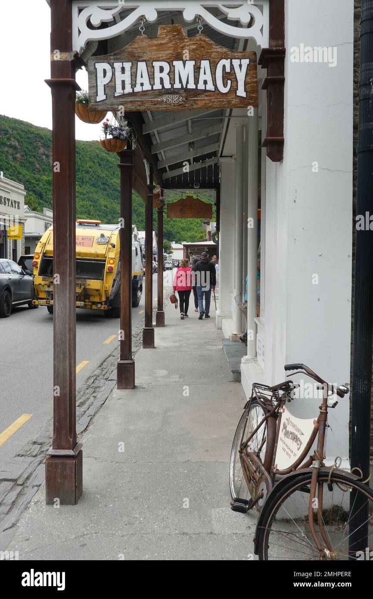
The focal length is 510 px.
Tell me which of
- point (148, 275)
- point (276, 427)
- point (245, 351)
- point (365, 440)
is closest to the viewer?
point (365, 440)

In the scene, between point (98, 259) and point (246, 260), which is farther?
point (98, 259)

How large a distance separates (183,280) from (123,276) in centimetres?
789

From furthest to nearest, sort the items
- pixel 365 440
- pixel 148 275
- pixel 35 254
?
pixel 35 254 > pixel 148 275 > pixel 365 440

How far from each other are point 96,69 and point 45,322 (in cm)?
1133

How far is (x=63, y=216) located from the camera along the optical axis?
150 inches

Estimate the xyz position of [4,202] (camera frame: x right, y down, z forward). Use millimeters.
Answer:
(-14202, -7564, 39906)

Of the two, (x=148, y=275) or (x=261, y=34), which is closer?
(x=261, y=34)

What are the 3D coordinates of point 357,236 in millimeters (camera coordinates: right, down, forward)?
(899, -331, 2680)

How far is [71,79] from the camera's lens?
3680mm

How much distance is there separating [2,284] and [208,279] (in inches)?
237

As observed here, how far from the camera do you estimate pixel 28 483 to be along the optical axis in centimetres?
427

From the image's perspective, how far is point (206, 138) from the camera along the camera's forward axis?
34.9ft

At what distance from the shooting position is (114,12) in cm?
369

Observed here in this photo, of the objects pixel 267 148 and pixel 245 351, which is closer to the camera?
pixel 267 148

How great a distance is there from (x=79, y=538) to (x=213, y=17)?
145 inches

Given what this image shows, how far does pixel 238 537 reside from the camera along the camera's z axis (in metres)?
3.34

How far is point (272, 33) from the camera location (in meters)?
3.60

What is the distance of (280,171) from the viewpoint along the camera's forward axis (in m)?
3.71

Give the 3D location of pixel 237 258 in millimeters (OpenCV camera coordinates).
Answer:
(1000, -799, 9914)

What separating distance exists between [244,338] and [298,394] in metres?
4.82

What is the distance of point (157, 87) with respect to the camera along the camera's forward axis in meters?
3.64

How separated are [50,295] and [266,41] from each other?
1151cm
